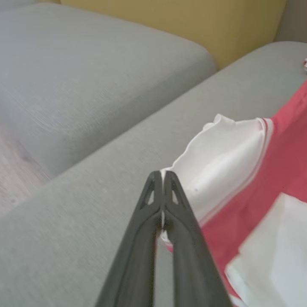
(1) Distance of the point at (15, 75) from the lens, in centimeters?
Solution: 55.5 centimeters
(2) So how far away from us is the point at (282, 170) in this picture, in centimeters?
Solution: 24.8 centimeters
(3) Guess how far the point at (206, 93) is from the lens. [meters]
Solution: 0.412 meters
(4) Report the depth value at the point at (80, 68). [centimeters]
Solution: 52.8 centimeters
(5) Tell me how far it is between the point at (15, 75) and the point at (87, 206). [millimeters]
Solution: 492 millimeters
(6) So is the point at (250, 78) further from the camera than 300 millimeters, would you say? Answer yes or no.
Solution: yes
